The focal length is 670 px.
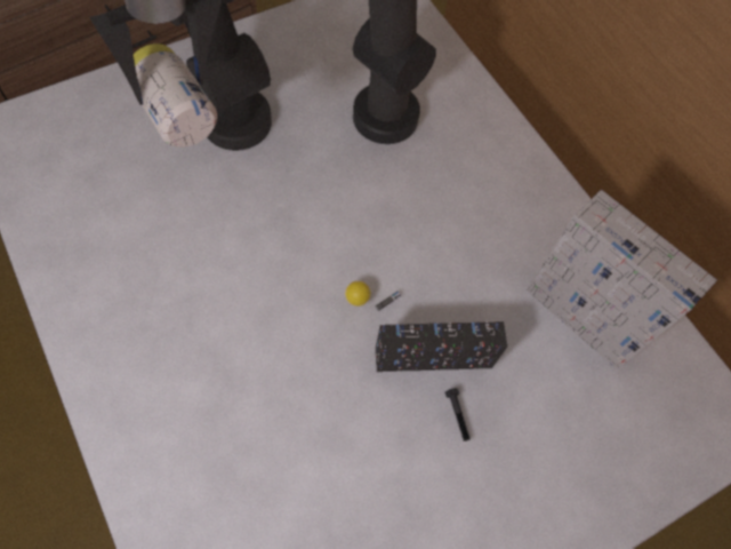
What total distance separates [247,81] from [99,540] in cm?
131.0

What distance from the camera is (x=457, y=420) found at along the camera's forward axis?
0.968 meters

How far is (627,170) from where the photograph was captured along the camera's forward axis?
1289 millimetres

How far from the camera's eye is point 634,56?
115.4 centimetres

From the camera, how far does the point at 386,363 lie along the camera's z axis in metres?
0.968

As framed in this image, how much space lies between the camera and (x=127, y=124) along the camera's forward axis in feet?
3.865

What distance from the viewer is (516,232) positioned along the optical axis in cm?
112.6

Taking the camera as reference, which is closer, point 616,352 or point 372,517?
point 372,517

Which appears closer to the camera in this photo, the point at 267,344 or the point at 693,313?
the point at 267,344

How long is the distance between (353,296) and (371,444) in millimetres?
218

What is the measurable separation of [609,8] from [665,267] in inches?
21.37

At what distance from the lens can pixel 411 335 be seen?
930mm

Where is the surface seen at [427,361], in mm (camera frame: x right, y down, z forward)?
(89, 126, 972)

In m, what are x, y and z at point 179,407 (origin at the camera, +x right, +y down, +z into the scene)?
(-0.266, 0.191, 0.961)

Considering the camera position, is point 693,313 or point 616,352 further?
point 693,313

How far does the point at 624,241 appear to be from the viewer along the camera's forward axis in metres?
0.861

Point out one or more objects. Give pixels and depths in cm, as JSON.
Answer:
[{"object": "box", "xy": [617, 280], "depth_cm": 89.4}, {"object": "bolt", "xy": [458, 412], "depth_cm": 96.8}, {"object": "ball", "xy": [358, 293], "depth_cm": 101.7}]

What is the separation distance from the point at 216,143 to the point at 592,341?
69.5 centimetres
